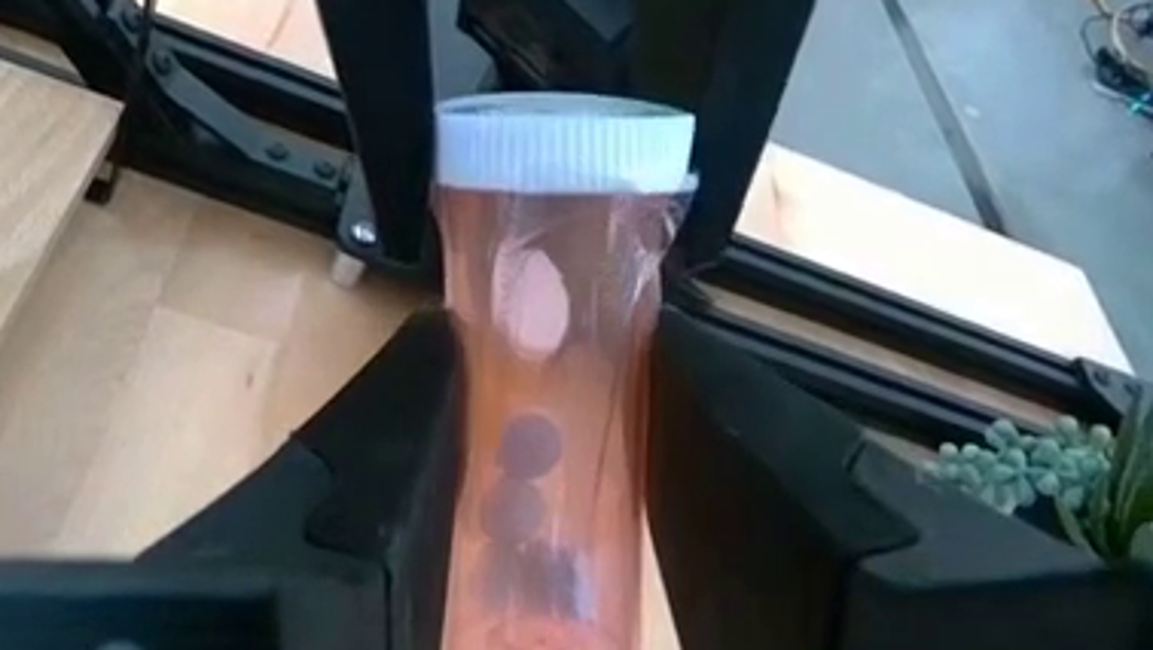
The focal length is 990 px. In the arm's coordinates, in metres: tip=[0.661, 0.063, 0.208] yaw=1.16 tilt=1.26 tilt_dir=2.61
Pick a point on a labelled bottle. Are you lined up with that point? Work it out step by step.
Labelled bottle: at (562, 166)
Spot straight below the gripper: (547, 377)
Offset right in the picture ≈ -0.012 m
Offset up in the picture ≈ -0.003 m
Picture right, in the arm's axes = (cos(yaw), sin(yaw)) = (cos(1.16), sin(1.16)) = (0.399, 0.917)
Picture up, in the arm's axes = (-sin(yaw), cos(yaw)) = (-0.917, 0.399)
Move = offset right × picture right + offset up × picture up = -0.012 × (0.399, 0.917) + (-0.003) × (-0.917, 0.399) = (-0.002, -0.012) m
Goal = tip + move = (0.661, 0.063) + (-0.002, -0.012) = (0.659, 0.051) m
Length of the move = √((-0.002)² + (-0.012)²) = 0.012 m
Lined up (within 0.02 m)? 0.012 < 0.02, so yes
